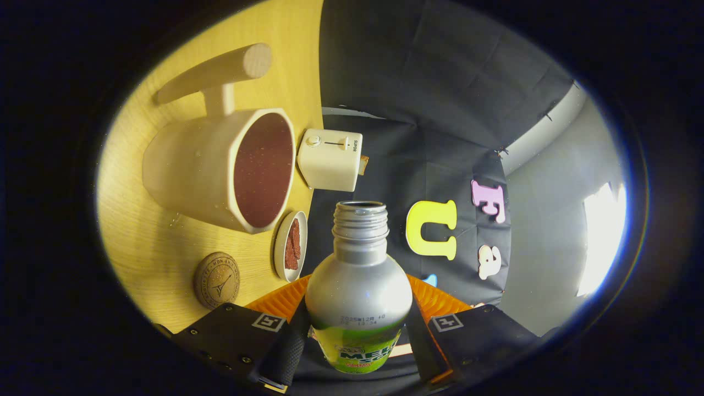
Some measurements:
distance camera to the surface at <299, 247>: 16.5 inches
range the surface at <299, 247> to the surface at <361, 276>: 14.6 inches
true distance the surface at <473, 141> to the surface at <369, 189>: 37.1 inches
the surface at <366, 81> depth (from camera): 26.5 inches
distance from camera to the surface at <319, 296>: 3.4 inches
